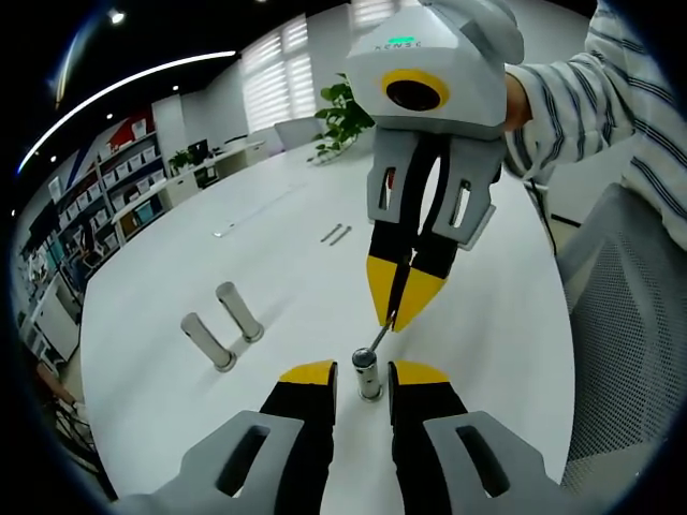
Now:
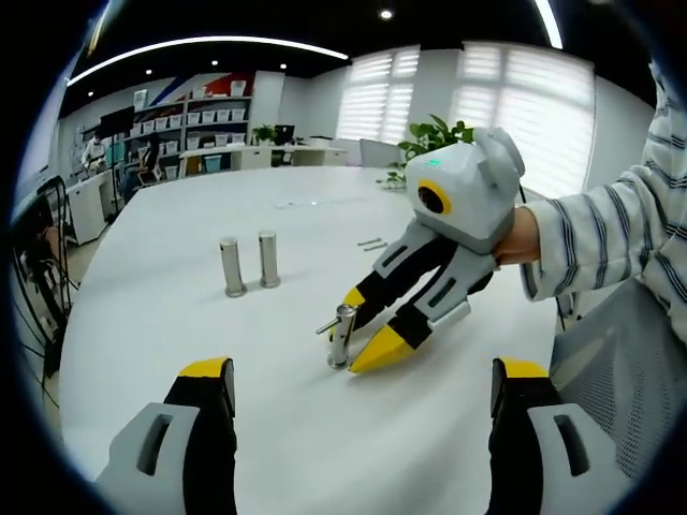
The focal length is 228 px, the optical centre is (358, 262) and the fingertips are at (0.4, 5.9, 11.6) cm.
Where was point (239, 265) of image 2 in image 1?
[212, 335]
